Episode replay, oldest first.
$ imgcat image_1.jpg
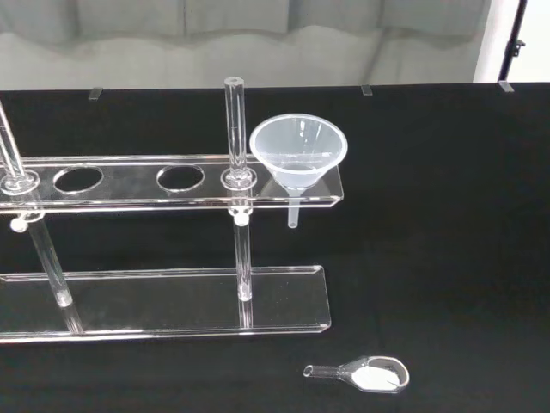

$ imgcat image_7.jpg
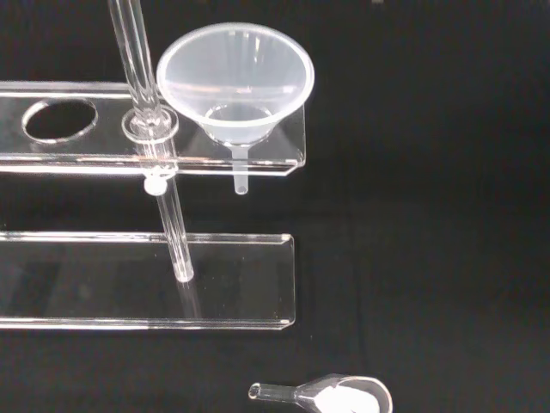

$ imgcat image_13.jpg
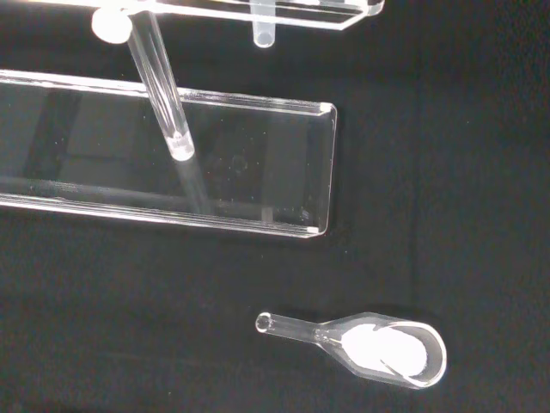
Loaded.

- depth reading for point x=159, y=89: 27 cm.
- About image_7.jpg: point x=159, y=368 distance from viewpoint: 42 cm.
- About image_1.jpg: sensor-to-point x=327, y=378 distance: 55 cm.
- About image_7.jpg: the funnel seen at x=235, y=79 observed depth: 34 cm.
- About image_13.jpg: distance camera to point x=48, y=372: 30 cm.
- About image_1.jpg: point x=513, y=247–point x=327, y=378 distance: 33 cm.
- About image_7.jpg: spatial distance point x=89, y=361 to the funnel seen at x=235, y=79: 25 cm.
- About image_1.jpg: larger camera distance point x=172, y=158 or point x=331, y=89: Point x=331, y=89.
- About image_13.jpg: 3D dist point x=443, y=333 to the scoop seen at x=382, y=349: 4 cm.
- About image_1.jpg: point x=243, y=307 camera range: 62 cm.
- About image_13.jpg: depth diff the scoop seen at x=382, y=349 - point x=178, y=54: -8 cm.
